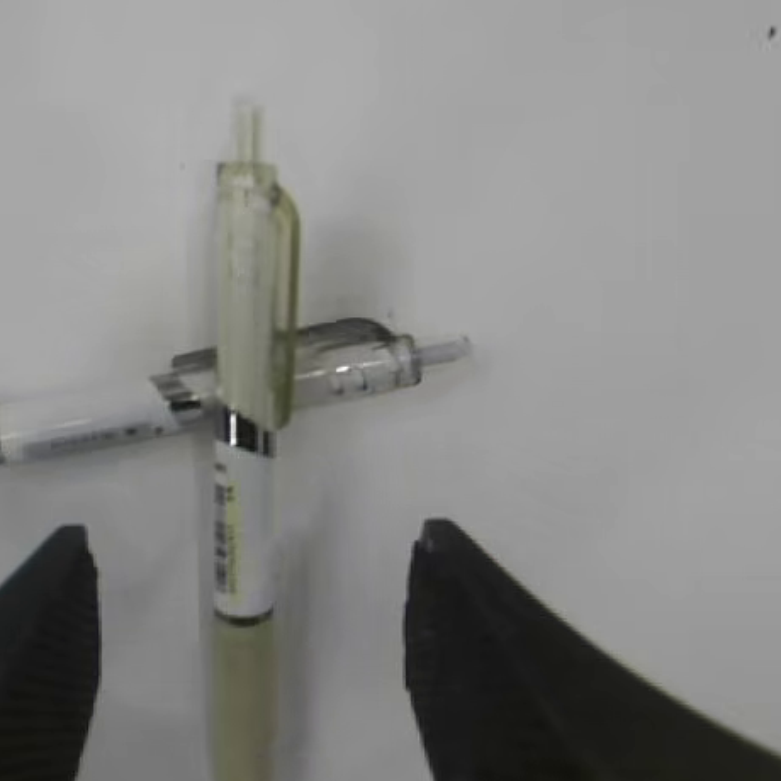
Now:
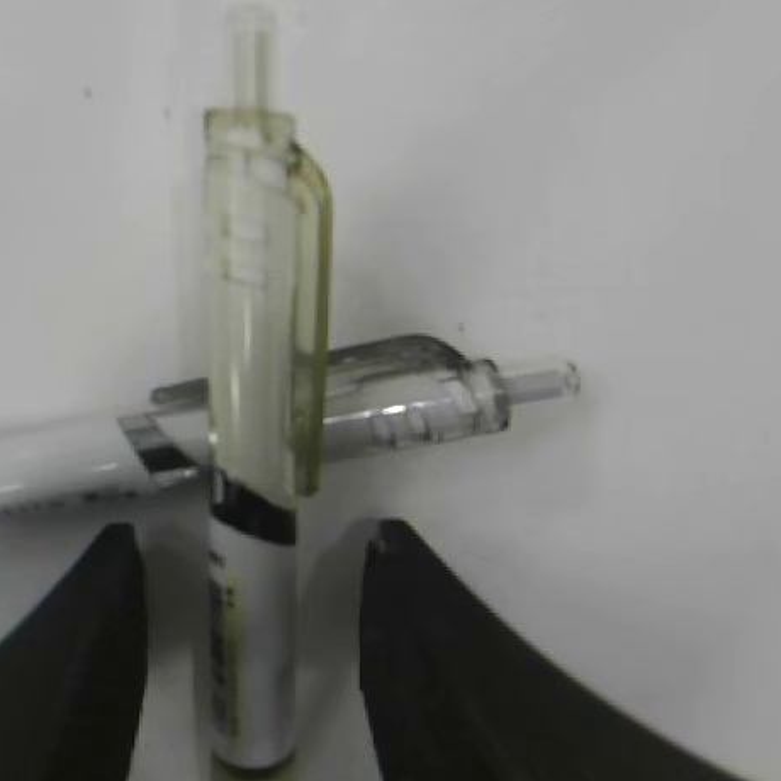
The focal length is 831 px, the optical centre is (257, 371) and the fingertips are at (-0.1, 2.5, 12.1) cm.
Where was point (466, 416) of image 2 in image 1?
[391, 373]
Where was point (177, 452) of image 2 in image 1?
[193, 398]
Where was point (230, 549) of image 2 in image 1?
[230, 459]
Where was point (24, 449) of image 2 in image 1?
[86, 397]
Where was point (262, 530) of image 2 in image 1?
[252, 446]
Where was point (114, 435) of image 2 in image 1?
[149, 387]
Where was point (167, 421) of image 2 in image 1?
[185, 378]
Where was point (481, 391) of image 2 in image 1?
[402, 356]
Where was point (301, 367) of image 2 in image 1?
[278, 340]
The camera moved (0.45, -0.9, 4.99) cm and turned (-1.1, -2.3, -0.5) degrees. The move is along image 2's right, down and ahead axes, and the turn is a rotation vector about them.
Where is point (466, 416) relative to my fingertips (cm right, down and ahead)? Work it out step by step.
In image 1: (391, 373)
Lens distortion: small
Without the rotation = (391, 373) rotated by (1.1, 2.3, 0.5) degrees = (426, 358)
Shift in y = 358 - 416 = -58 px
Pixels from centre = 358 - 371 = -13 px
Depth = (focal length × move down - pixels from centre × move ahead) / shift = (831 × (-0.9) - (-13) × 4.99) / (-58) = (-747.9 - (-64.87)) / (-58) = -683.03 / (-58) = 11.8 cm
Right of the camera = (x - centre x) × depth / focal length = (466 - 257) × 11.8 / 831 = 3.0 cm
Down from the camera = (y - centre y) × depth / focal length = (416 - 371) × 11.8 / 831 = 0.6 cm
Offset = (right, down, depth) - fingertips = (3.0, 0.6, 11.8) - (-0.1, 2.5, 12.1) = (3.1, -1.9, -0.3) cm
Between the fingers? no
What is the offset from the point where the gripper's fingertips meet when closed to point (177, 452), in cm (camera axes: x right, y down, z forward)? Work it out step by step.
In image 1: (193, 398)
Lens distortion: small
Without the rotation = (193, 398) rotated by (1.1, 2.3, 0.5) degrees = (226, 382)
Shift in y = 382 - 452 = -70 px
Pixels from centre = 382 - 371 = 11 px
Depth = (focal length × move down - pixels from centre × move ahead) / shift = (831 × (-0.9) - 11 × 4.99) / (-70) = (-747.9 - 54.89) / (-70) = -802.79 / (-70) = 11.5 cm
Right of the camera = (x - centre x) × depth / focal length = (177 - 257) × 11.5 / 831 = -1.1 cm
Down from the camera = (y - centre y) × depth / focal length = (452 - 371) × 11.5 / 831 = 1.1 cm
Offset = (right, down, depth) - fingertips = (-1.1, 1.1, 11.5) - (-0.1, 2.5, 12.1) = (-1.0, -1.4, -0.6) cm
Between the fingers? maybe
